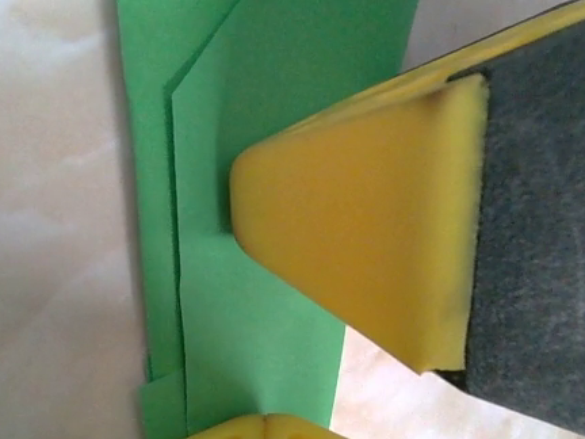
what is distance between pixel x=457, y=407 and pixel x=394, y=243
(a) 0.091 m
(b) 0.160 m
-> (a) 0.091 m
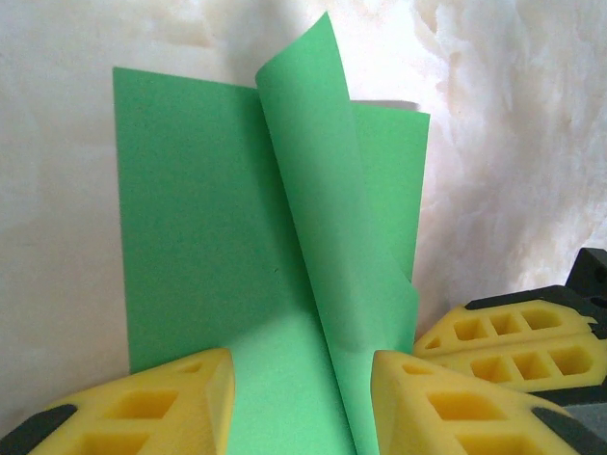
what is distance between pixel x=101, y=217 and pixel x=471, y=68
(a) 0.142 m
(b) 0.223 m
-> (a) 0.142 m
